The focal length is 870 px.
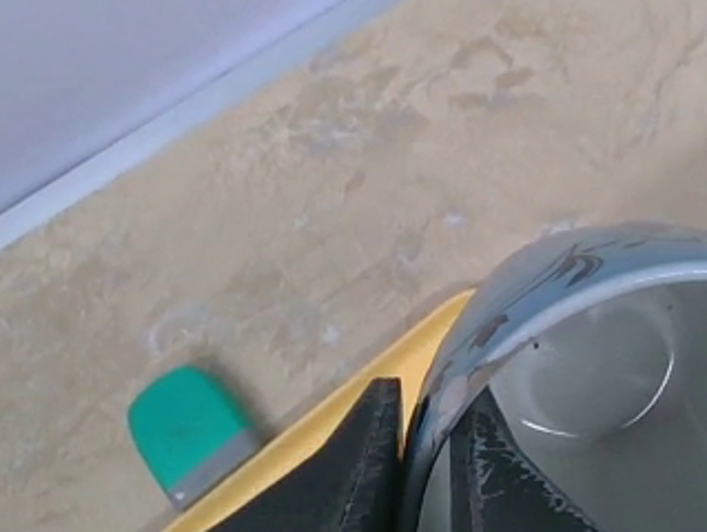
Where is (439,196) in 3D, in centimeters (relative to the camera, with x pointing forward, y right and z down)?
(39.9, 4.1, -3.2)

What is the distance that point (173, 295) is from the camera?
41.5 centimetres

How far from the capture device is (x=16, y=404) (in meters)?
0.420

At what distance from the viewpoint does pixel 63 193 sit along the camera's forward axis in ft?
1.441

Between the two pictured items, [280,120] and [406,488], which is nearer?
[406,488]

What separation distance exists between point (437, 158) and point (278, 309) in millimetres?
101

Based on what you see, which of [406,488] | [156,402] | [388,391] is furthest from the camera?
[156,402]

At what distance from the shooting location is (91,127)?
0.434 m

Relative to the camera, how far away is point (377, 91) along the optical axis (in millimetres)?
416

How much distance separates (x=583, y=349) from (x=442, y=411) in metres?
0.101

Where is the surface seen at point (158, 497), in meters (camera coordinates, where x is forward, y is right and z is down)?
(0.396, -0.084, 0.102)

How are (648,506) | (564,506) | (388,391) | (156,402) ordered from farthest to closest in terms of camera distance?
(156,402) > (648,506) > (388,391) > (564,506)

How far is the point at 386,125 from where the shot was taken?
41.2 cm

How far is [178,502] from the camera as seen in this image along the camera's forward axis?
372 mm

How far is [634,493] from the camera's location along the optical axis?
188 mm

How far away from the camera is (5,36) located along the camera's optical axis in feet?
1.179

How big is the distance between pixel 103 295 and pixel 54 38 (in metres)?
0.118

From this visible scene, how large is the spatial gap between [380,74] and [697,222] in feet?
0.543

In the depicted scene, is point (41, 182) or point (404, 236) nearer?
point (404, 236)

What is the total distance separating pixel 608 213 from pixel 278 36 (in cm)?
18.4

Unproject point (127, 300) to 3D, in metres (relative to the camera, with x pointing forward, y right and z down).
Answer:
(0.420, -0.103, 0.016)

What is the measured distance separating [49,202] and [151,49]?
0.092m

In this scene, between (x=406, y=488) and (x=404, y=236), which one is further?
(x=404, y=236)
